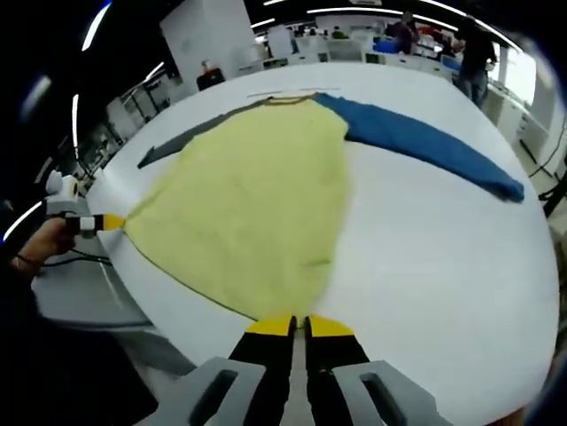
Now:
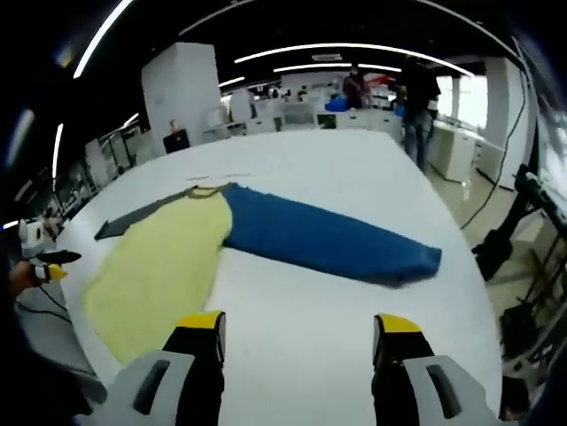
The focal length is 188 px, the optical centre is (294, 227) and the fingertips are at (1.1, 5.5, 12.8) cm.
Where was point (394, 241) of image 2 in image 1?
[491, 164]
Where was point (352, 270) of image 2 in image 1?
[469, 176]
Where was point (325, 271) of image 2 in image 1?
[451, 171]
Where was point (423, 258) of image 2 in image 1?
[513, 182]
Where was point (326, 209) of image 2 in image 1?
[430, 125]
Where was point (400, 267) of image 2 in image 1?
[501, 182]
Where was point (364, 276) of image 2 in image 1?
[479, 183]
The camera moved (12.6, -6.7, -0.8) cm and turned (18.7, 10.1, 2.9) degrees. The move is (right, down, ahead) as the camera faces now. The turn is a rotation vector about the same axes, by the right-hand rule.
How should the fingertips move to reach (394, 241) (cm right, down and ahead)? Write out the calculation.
In image 1: (491, 164)
Lens distortion: too large to triangulate
Depth ~ 23.3 cm
Right of the camera ~ 13.8 cm
Down from the camera ~ 1.9 cm
Offset = (right, down, depth) - fingertips = (13.8, 1.9, 23.3) - (1.1, 5.5, 12.8) = (12.7, -3.6, 10.5) cm
Between the fingers? no
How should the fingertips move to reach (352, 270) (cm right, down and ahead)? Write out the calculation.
In image 1: (469, 176)
Lens distortion: too large to triangulate
Depth ~ 20.8 cm
Right of the camera ~ 6.7 cm
Down from the camera ~ 4.9 cm
Offset = (right, down, depth) - fingertips = (6.7, 4.9, 20.8) - (1.1, 5.5, 12.8) = (5.6, -0.6, 8.0) cm
Between the fingers? no
